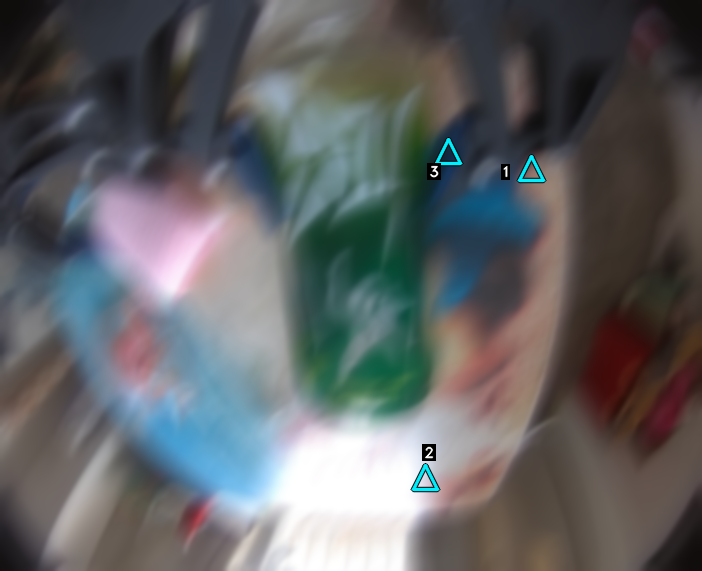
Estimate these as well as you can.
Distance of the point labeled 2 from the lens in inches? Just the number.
10.0
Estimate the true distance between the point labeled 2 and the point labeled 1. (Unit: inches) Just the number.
12.6
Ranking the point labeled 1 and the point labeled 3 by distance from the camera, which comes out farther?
point labeled 1
